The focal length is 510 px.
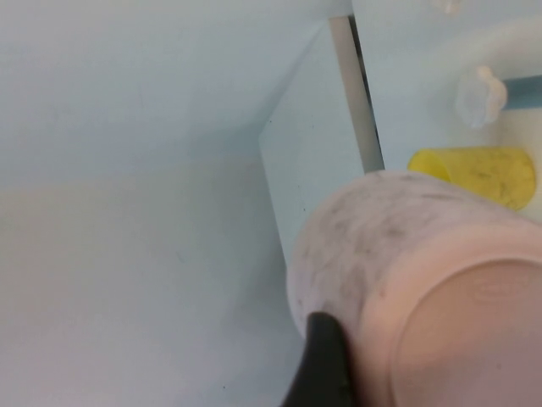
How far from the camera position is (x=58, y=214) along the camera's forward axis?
1265mm

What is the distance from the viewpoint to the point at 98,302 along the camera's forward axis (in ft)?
4.192

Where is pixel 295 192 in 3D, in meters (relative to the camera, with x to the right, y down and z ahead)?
(0.057, -0.047, 1.122)

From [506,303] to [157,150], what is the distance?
115.4 cm

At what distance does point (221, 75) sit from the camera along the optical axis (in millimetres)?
898

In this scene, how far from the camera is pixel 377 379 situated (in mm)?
97

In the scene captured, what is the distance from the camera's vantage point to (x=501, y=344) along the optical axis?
10.1cm

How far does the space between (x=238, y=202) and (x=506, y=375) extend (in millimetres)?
1321

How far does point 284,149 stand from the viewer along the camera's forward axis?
1.131m

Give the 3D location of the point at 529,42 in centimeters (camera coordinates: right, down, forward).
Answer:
(20.3, -13.4, 40.4)

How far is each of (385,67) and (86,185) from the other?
0.902 metres

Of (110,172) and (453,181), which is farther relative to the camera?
(110,172)

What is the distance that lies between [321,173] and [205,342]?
0.640 meters

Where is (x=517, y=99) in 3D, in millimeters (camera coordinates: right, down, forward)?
(133, -62, 279)

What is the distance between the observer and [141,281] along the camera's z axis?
1315 mm

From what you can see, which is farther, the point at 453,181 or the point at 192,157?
the point at 192,157

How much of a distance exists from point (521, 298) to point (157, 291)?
4.211ft

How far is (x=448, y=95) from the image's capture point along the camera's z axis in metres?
0.514

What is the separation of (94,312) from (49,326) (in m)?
0.104

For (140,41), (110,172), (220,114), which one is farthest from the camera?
(110,172)

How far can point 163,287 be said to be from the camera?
52.46 inches

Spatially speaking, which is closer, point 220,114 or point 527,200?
point 527,200

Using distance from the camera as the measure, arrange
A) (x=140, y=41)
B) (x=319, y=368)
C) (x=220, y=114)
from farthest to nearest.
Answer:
(x=220, y=114) > (x=140, y=41) > (x=319, y=368)
